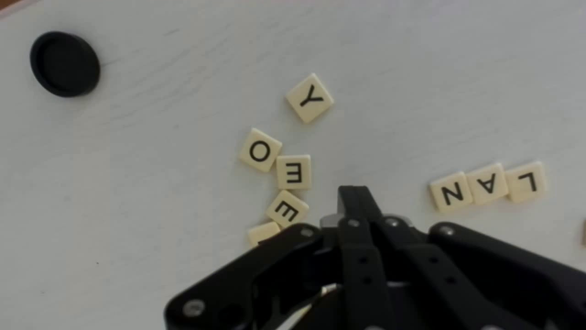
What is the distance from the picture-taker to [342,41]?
0.166 metres

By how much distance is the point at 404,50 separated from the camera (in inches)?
6.55

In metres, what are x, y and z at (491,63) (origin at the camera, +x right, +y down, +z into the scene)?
(0.098, -0.052, 0.167)

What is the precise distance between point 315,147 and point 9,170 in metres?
0.174

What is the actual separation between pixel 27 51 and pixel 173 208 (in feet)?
0.357

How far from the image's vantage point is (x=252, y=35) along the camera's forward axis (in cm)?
16.6

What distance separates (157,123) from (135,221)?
0.062m

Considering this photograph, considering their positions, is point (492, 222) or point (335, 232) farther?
point (492, 222)

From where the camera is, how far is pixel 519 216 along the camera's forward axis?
7.47 inches

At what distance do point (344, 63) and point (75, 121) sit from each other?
147 millimetres

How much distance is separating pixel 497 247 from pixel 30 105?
0.227m

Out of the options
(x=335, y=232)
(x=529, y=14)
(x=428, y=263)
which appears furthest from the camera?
(x=529, y=14)

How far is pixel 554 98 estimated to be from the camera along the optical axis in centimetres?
17.1

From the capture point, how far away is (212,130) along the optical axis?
0.181 metres

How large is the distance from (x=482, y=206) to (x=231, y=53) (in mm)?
159

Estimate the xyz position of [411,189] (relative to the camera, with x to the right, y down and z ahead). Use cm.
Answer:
(6.5, 1.2, 18.7)

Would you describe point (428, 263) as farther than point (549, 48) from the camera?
No

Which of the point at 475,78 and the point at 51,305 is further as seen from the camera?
the point at 51,305

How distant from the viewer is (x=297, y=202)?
0.188m

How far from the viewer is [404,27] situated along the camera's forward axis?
163 mm

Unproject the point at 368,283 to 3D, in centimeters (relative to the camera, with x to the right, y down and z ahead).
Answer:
(1.9, 3.0, 8.8)

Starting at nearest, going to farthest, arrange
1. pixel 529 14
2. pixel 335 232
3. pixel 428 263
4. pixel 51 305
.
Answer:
pixel 428 263 < pixel 335 232 < pixel 529 14 < pixel 51 305

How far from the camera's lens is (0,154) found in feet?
0.620
